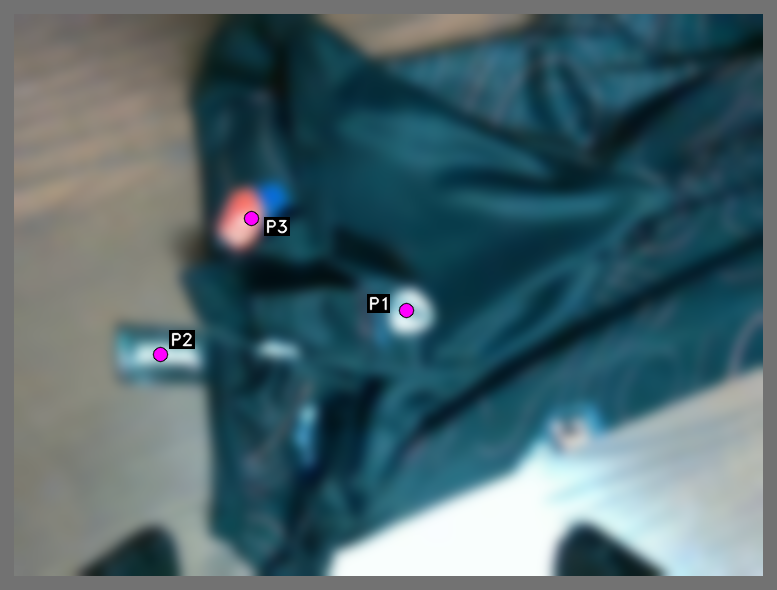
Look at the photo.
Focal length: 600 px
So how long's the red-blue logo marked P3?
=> 3.9 cm
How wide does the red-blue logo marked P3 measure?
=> 2.6 cm
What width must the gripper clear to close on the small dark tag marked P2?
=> 3.0 cm
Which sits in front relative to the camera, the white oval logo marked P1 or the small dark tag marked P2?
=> the white oval logo
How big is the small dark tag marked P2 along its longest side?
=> 4.6 cm
